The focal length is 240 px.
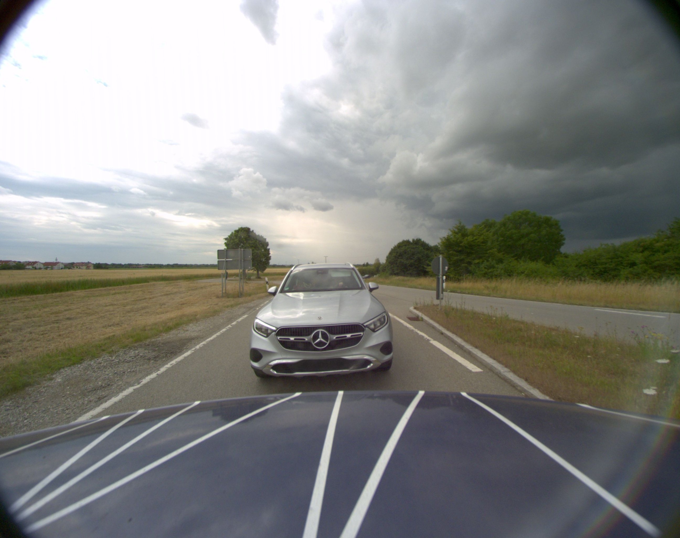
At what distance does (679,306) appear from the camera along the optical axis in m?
9.22

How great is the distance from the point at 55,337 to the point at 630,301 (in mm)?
20747

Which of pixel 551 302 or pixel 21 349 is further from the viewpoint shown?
pixel 551 302

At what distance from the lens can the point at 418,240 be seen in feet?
170

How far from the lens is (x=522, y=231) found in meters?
24.9

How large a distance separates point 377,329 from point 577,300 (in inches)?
557

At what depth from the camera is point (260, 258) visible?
1514 inches

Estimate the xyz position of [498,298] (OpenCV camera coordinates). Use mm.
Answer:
(8361, 1410, 12680)

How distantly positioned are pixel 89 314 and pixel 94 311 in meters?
0.88

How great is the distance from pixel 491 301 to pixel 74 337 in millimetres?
15520

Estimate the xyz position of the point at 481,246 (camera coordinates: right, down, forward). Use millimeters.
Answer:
(15083, -2714, 25689)

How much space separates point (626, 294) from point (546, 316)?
6744 millimetres

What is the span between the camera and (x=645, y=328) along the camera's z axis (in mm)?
6282

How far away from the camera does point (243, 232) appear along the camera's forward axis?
37396 millimetres

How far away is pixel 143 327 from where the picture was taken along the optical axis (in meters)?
7.64

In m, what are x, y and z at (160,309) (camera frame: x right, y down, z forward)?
(-8.56, 1.79, 11.30)

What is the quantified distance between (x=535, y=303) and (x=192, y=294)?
67.7ft

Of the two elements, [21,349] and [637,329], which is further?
[637,329]

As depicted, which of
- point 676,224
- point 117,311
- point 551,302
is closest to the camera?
point 117,311

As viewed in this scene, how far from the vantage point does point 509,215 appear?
26797mm

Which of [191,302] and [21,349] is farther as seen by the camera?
[191,302]

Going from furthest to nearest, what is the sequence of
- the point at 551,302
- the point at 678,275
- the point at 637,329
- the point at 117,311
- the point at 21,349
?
the point at 678,275 → the point at 551,302 → the point at 117,311 → the point at 637,329 → the point at 21,349

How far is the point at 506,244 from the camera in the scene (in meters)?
26.0
